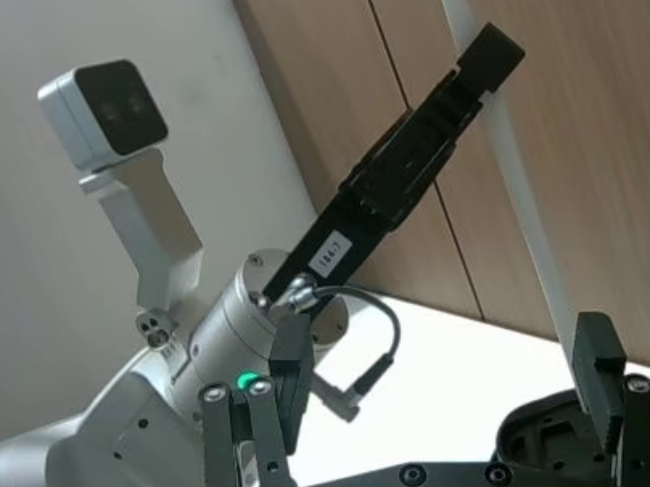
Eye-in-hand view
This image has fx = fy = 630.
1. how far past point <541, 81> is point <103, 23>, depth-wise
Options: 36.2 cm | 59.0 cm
36.2 cm
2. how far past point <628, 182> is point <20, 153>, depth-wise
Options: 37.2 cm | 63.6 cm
37.2 cm
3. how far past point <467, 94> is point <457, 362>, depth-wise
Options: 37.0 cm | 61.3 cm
37.0 cm
